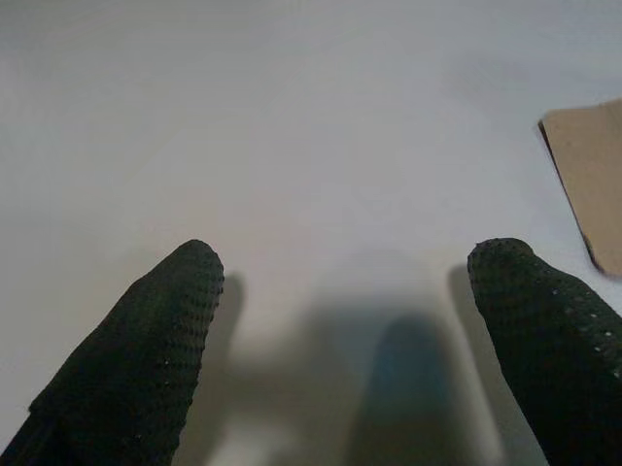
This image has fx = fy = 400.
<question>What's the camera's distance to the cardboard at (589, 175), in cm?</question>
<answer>13.9 cm.</answer>
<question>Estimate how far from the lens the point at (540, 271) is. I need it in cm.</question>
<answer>7.5 cm.</answer>
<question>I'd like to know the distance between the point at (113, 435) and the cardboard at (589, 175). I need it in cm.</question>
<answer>15.9 cm.</answer>
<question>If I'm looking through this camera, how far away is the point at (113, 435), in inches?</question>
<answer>2.2 in.</answer>
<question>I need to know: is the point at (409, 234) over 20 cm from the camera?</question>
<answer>No.</answer>
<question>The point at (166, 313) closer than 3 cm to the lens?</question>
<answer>No.</answer>
